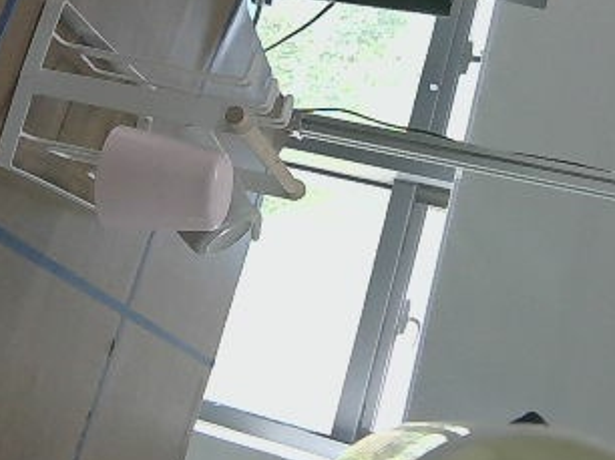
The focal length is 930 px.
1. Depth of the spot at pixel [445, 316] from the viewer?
The depth is 2.607 meters.
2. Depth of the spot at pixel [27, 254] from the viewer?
The depth is 0.740 meters.
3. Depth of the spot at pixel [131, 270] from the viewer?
The depth is 0.965 meters.
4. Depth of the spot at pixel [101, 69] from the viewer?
The depth is 0.772 meters.
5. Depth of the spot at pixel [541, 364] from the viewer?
The depth is 2.543 meters.
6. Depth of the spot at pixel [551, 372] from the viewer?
The depth is 2.535 meters.
